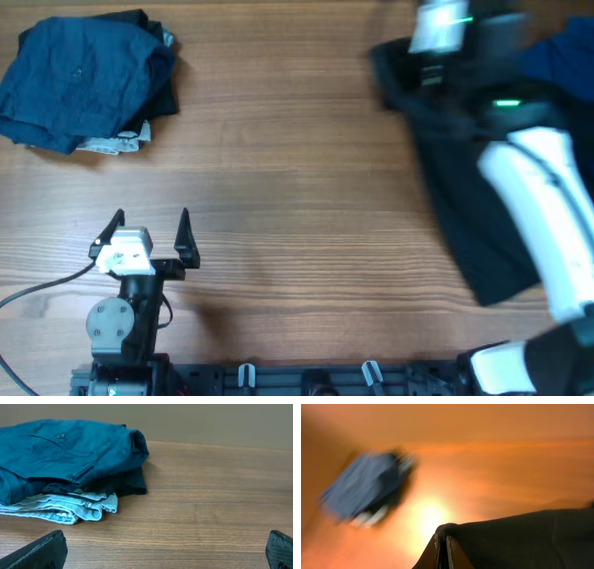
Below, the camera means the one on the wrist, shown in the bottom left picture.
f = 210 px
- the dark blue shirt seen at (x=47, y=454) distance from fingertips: 29.2 cm.
